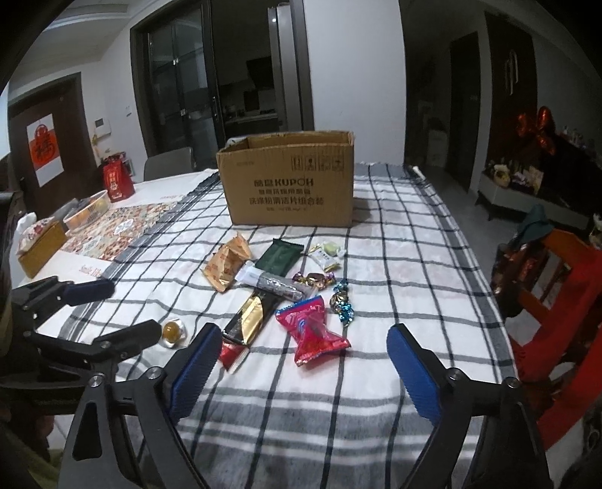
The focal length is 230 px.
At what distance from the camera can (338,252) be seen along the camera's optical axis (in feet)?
1.126

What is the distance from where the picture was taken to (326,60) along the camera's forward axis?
1.020 meters

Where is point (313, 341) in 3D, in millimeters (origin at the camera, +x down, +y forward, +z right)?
(78, 211, 9)

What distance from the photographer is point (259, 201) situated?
1.301 feet

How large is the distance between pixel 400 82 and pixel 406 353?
153.7 cm

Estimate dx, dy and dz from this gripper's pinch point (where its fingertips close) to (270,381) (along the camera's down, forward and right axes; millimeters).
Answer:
(83, 74, -34)

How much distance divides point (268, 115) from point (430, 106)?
2.491m

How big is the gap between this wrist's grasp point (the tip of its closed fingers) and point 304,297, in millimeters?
149

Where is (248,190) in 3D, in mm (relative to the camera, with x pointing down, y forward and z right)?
(-119, 386, -98)

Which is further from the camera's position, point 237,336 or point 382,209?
point 382,209

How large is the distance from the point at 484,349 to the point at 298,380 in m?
0.214

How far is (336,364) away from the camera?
21.4cm

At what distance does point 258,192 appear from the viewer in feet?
1.263

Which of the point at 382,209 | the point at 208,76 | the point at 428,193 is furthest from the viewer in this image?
the point at 208,76

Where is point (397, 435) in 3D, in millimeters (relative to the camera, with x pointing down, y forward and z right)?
(153, 147, 81)

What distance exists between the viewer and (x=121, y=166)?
27.86 inches

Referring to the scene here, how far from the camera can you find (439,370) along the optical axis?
0.229 feet

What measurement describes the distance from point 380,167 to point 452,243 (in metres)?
0.422

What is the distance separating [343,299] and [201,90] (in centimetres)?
192.6

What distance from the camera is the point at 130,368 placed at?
0.670 feet

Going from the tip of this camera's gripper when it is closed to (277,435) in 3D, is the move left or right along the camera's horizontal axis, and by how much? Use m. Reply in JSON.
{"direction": "left", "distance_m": 0.025}

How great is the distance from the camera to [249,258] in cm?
31.3

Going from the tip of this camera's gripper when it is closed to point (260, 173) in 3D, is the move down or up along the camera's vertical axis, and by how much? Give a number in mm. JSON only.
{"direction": "up", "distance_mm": 178}

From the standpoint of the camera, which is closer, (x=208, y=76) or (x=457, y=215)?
(x=208, y=76)

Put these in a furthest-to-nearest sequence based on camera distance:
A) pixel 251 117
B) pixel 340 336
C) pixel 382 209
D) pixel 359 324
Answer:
pixel 251 117
pixel 382 209
pixel 359 324
pixel 340 336

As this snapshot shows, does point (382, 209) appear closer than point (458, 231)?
No

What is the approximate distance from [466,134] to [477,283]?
296.4cm
